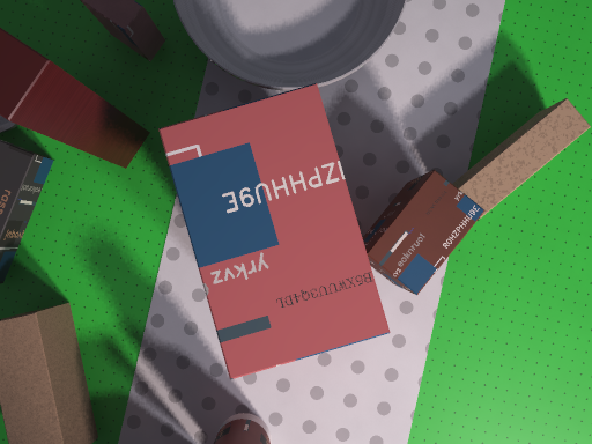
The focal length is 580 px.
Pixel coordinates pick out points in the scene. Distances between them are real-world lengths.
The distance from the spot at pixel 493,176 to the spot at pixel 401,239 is 0.10m.
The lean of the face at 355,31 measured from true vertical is 59°.
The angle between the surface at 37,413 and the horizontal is 0°.
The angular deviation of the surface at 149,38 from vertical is 0°.
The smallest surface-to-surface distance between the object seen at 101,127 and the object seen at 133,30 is 0.05m.
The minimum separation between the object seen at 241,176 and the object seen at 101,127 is 0.06m.
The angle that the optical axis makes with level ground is 88°.
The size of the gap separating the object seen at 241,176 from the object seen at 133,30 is 0.11m.
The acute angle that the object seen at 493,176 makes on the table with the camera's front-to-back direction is 51°.
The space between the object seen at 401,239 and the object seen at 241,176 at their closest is 0.01m.
